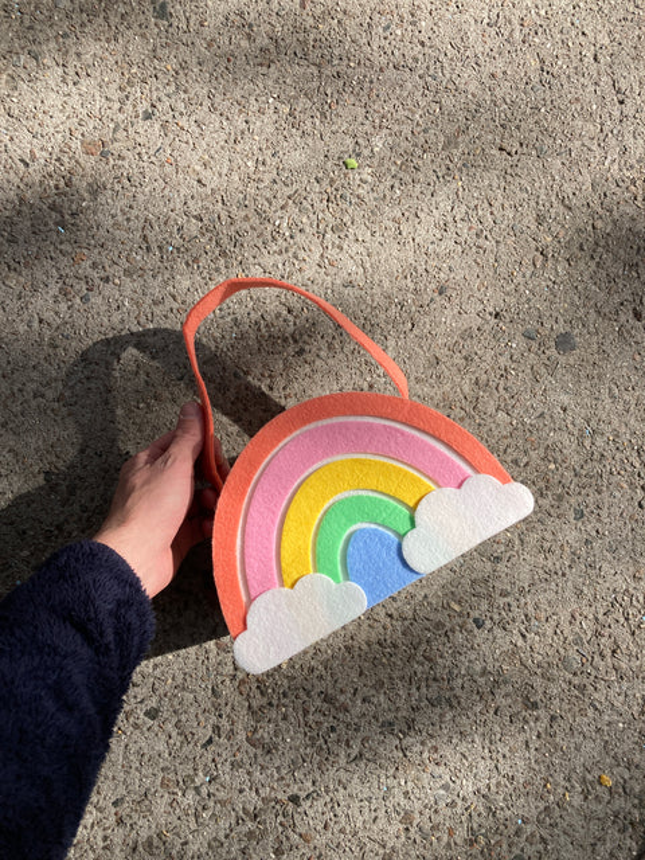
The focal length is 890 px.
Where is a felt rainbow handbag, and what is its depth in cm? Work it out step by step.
Pixel: (340, 504)
Endpoints: (219, 595), (450, 421)
Span in pixels = √((450 - 219)² + (595 - 421)²) = 289 px
Physical span ≈ 20.9 cm
Distance = focal length · physical span / span in pixels = 890 · 20.9 / 289 = 64.4 cm
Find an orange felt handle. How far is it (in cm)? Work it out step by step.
Pixel: (212, 303)
Endpoints: (199, 386), (347, 319)
Span in pixels = √((347 - 199)² + (386 - 319)²) = 162 px
Physical span ≈ 12.1 cm
Distance = focal length · physical span / span in pixels = 890 · 12.1 / 162 = 66.5 cm
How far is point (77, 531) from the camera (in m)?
0.695
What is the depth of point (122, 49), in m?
0.728
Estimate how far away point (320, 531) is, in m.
0.637
